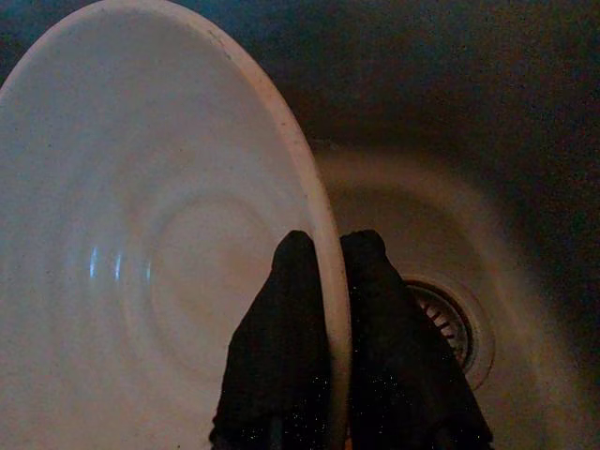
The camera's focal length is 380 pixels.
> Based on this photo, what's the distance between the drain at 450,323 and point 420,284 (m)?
0.036
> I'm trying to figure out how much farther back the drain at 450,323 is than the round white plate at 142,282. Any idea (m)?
0.133
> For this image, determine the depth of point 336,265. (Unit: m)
0.068
